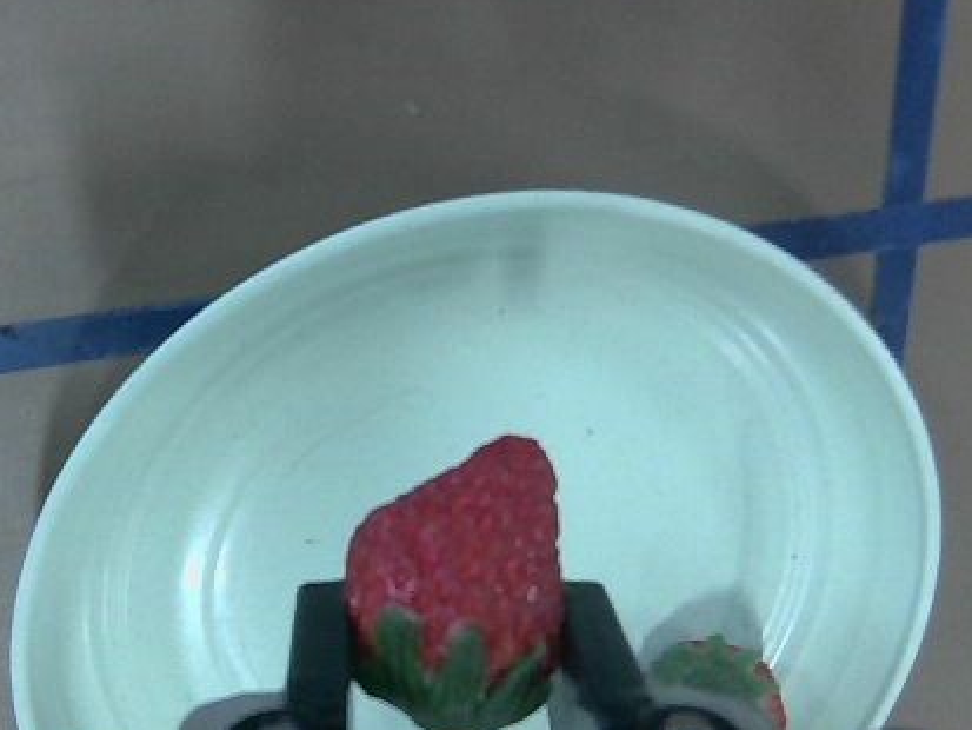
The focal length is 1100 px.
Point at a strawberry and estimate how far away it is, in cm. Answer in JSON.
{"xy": [455, 568], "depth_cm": 14.3}
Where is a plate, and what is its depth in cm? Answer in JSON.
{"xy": [726, 422], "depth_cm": 23.7}
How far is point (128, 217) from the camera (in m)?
0.204
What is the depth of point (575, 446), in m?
0.235
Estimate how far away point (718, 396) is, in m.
0.234
